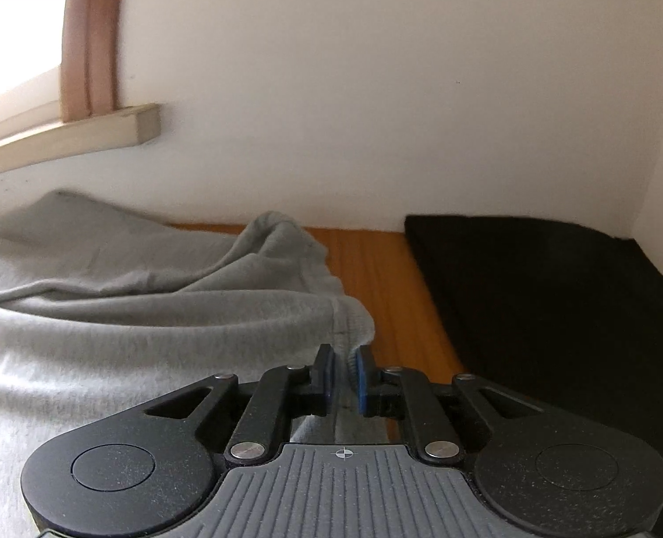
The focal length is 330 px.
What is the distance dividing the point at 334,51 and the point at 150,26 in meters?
0.149

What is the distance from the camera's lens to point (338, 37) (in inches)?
7.90

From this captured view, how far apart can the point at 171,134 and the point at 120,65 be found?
0.081m

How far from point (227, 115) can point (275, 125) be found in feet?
0.126

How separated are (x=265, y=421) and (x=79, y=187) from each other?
0.314 m

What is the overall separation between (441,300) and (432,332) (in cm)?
2.9

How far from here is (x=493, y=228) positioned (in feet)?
0.835

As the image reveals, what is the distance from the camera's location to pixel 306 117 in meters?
0.235

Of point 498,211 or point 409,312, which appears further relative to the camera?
point 498,211

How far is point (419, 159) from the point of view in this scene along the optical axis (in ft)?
0.842

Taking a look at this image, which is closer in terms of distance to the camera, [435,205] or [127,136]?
[127,136]

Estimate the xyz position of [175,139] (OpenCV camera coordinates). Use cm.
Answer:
(-12.7, -10.5, 23.5)

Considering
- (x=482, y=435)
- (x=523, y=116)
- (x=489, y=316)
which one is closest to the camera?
(x=482, y=435)

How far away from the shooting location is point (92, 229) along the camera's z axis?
201 mm

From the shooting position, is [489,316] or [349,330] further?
[489,316]

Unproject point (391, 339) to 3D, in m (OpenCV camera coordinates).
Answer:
(0.031, 0.037, 0.170)

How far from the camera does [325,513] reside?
4.3cm

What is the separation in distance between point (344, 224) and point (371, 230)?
0.026 m

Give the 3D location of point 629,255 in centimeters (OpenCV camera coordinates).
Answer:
(29.9, -1.4, 23.5)

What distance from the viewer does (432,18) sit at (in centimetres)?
19.1

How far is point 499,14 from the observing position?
18.3 cm

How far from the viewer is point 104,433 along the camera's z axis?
54mm

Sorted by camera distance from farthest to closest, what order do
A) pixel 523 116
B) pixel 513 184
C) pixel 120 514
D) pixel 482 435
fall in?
pixel 513 184 > pixel 523 116 > pixel 482 435 > pixel 120 514
